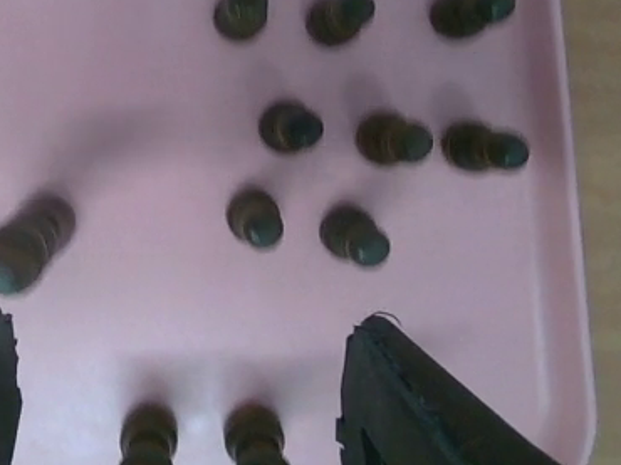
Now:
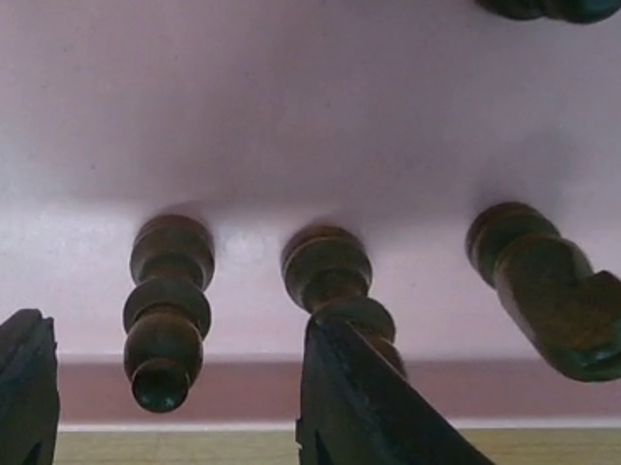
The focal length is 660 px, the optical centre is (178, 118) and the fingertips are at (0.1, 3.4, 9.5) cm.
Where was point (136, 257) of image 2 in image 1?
[124, 435]
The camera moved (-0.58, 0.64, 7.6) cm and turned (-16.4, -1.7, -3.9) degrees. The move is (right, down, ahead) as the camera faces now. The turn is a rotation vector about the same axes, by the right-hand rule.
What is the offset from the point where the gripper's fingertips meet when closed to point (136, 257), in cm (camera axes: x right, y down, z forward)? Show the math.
In image 1: (124, 435)
Lens distortion: small, but the shift is too small to rely on once the turn is undone
Depth by eye ≈ 12.7 cm
Right of the camera = (x - centre x) * depth / focal length = (136 - 178) * 12.7 / 660 = -0.8 cm
Down from the camera = (y - centre y) * depth / focal length = (257 - 118) * 12.7 / 660 = 2.7 cm
Offset = (right, down, depth) - fingertips = (-0.8, 2.7, 12.7) - (0.1, 3.4, 9.5) = (-0.9, -0.7, 3.2) cm
Between the fingers? no
